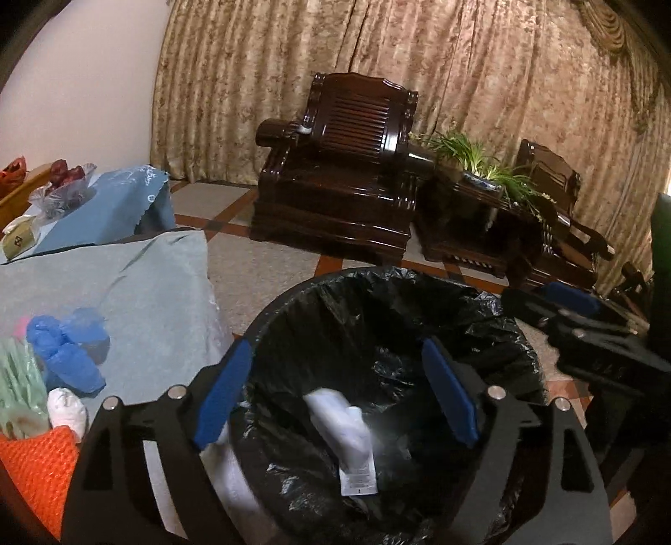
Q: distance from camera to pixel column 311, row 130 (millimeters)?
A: The range from the camera to pixel column 311, row 130 is 1458mm.
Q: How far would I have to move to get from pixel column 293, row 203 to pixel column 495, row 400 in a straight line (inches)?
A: Between pixel column 293, row 203 and pixel column 495, row 400, the distance is 47in.
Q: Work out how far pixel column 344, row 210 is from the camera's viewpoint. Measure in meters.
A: The camera is separated from pixel column 344, row 210 by 1.16m.
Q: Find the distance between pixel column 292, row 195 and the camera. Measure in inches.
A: The estimated depth of pixel column 292, row 195 from the camera is 45in.
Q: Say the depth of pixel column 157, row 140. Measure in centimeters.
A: Relative to the camera, pixel column 157, row 140 sits at a depth of 171cm.
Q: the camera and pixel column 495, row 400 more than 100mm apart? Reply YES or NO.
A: NO
